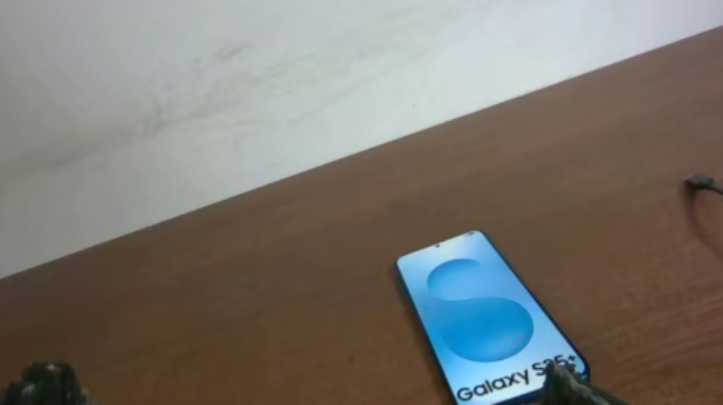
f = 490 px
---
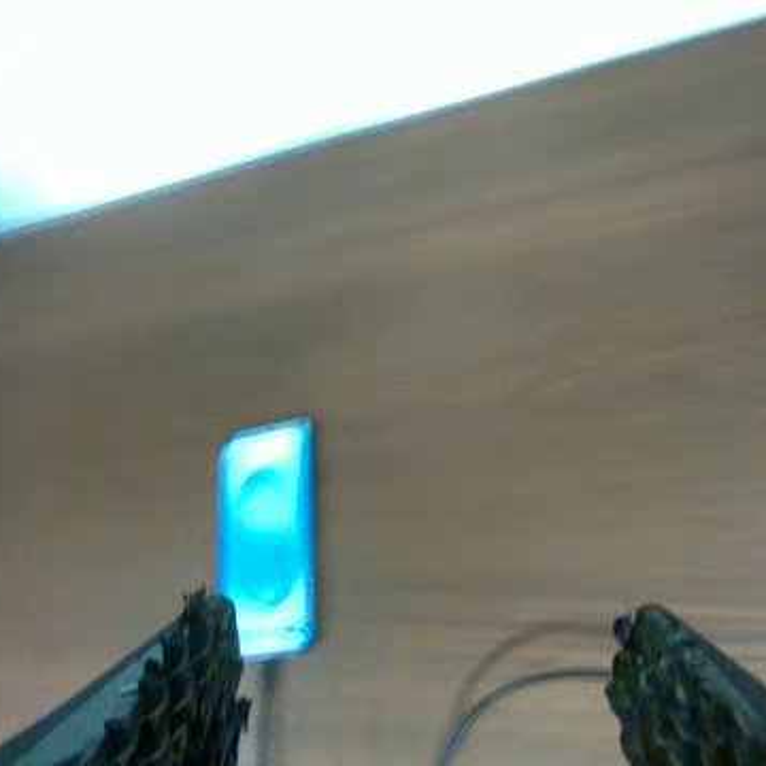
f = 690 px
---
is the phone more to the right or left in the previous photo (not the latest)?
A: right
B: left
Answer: A
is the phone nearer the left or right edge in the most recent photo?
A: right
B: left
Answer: B
